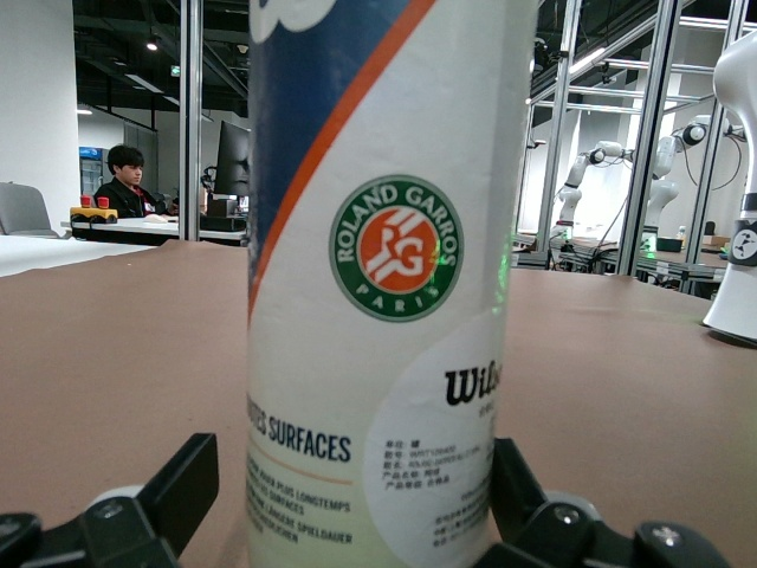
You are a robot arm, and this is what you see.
Lining my fingers up with the can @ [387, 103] takes a sideways move of 12 millimetres to the right.
For pointing at the can, the required shift in the wrist image is up.
